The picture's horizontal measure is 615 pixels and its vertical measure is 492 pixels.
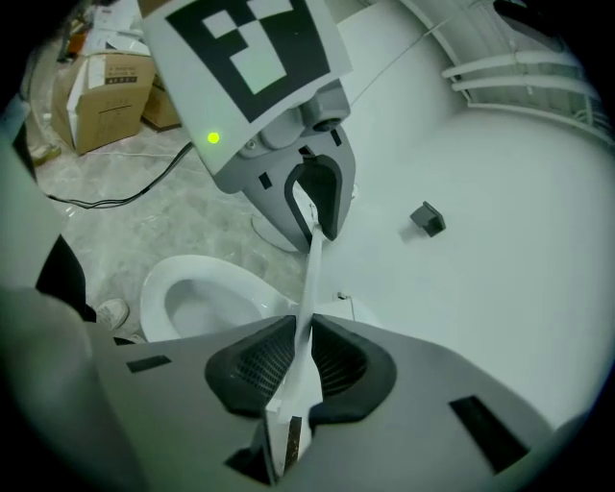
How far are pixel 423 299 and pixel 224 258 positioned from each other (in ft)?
3.62

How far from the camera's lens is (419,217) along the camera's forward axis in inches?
27.22

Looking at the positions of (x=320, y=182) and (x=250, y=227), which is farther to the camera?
(x=250, y=227)

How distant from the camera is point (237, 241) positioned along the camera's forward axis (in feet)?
3.25

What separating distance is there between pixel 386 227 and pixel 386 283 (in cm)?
43.6

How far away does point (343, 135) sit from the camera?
0.11 meters

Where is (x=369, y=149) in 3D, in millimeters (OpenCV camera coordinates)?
(707, -1063, 1397)

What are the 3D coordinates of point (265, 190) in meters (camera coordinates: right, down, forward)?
(-0.029, -0.038, 0.099)

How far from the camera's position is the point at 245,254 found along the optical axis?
987 mm

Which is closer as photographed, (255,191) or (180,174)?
(255,191)

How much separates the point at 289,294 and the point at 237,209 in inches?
32.70

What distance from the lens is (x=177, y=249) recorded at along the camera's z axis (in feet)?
2.10

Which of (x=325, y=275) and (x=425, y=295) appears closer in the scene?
(x=425, y=295)

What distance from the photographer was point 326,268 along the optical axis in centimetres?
120.9

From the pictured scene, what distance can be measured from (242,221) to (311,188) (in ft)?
3.61

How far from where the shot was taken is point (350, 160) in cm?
12.3

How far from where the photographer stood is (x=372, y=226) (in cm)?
108.8
